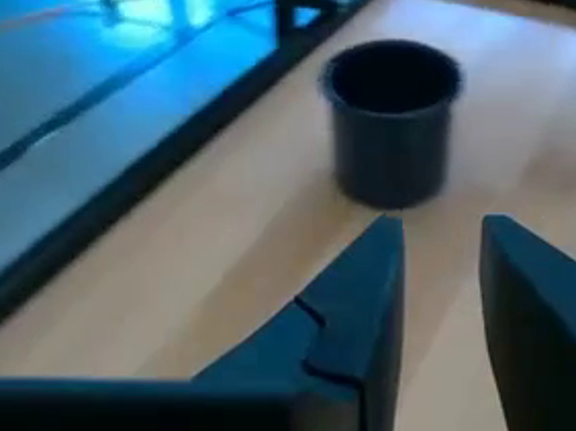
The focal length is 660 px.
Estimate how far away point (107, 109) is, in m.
1.96
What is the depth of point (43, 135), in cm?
185.3
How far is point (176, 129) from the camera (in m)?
0.54
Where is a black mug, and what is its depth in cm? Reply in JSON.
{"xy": [391, 119], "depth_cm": 43.2}
